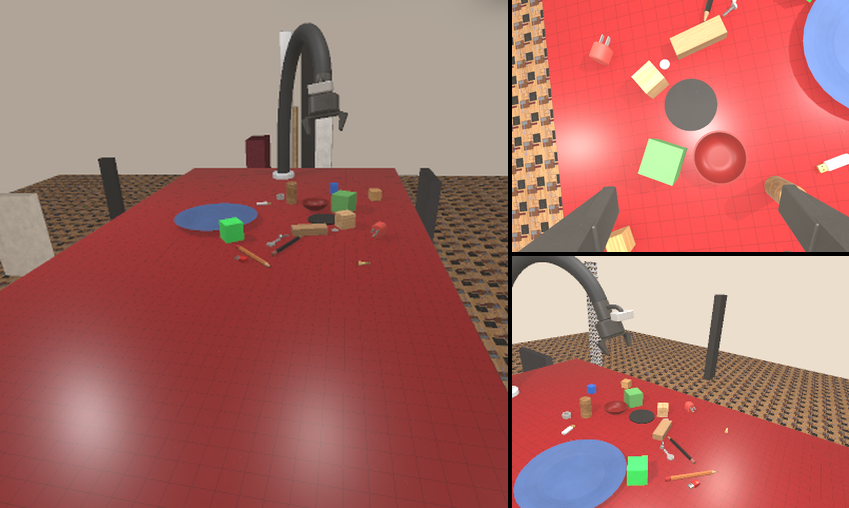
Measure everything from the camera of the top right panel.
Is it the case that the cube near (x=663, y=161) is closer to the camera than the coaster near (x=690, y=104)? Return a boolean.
True
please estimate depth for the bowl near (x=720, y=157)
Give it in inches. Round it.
It's about 13 inches away.
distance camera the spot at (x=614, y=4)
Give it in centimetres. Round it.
I'd say 38 centimetres.
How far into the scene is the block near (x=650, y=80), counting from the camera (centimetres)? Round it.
Close to 31 centimetres.
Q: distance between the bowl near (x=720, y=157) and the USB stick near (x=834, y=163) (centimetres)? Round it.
Close to 17 centimetres.
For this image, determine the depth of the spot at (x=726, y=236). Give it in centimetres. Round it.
About 32 centimetres from the camera.
